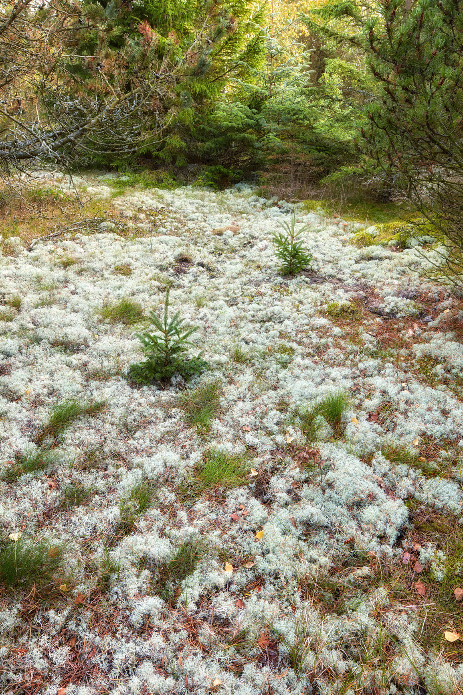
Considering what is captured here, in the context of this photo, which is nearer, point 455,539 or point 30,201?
point 455,539

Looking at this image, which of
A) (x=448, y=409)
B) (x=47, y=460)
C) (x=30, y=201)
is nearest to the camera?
(x=47, y=460)

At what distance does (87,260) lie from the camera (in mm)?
5344

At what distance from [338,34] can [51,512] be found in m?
8.97

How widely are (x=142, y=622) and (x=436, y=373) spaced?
2.92 m

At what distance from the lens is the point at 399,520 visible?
2.16 m

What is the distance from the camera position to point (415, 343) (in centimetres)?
369

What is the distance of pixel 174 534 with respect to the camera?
2100mm

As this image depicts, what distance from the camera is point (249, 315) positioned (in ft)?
14.3

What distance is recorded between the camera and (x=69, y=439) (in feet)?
8.61

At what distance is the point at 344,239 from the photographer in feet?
20.9

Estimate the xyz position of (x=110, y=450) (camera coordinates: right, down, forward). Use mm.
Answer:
(-859, 732, 2600)

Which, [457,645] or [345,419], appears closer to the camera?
[457,645]

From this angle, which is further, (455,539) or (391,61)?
(391,61)

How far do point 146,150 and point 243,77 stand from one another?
10.3 ft

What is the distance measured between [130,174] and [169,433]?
871 centimetres

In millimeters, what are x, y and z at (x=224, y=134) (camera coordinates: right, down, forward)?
(-169, -5264, 9039)

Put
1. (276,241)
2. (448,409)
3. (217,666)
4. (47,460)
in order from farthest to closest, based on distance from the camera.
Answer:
1. (276,241)
2. (448,409)
3. (47,460)
4. (217,666)

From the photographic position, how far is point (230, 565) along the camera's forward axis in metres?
1.98

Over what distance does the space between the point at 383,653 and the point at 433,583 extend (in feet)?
1.58

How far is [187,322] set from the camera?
4109 millimetres

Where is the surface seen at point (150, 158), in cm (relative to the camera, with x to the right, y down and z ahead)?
(-229, -534, 1034)

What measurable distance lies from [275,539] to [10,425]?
6.59 ft
